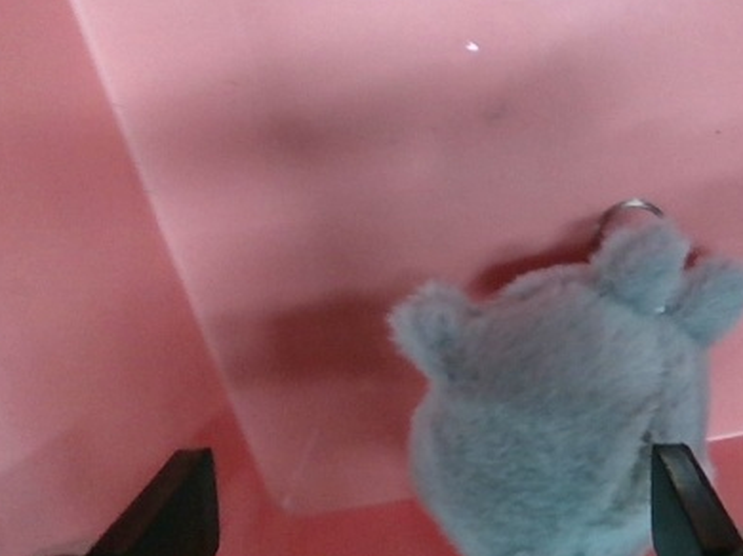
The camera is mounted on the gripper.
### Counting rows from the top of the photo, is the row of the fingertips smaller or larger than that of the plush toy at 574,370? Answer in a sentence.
The row number is larger for the fingertips.

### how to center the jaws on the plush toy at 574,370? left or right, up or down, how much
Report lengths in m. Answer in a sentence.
Before approaching the plush toy at 574,370, the arm must first move 0.035 meters right and 0.010 meters up.

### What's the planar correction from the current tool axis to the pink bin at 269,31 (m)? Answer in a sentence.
Getting the TCP in line with the pink bin at 269,31 takes 0.051 meters left and 0.100 meters up.

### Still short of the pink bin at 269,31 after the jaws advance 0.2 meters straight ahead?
No

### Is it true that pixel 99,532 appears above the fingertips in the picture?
No.

